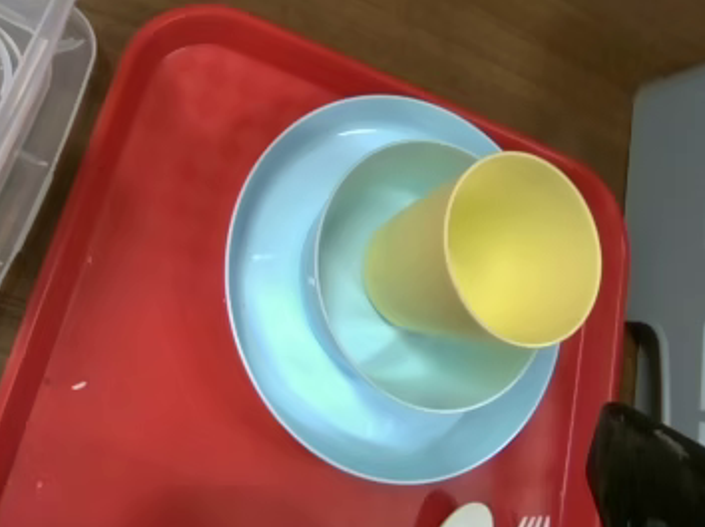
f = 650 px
I need the width of the cup at pixel column 482, row 259. A rough figure will do.
9 centimeters
Depth reading at the cup at pixel column 482, row 259? A rough figure will do.
26 centimeters
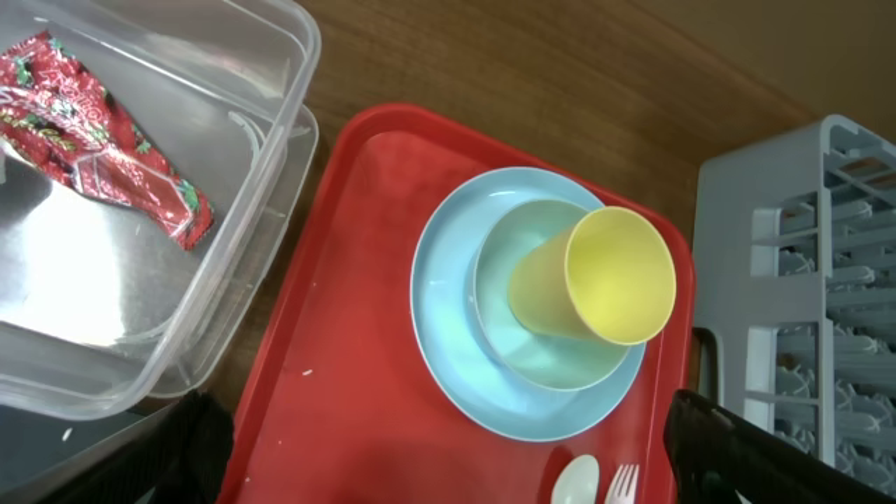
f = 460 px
Depth reading at the cup at pixel column 592, row 282? A rough figure will do.
26 centimeters
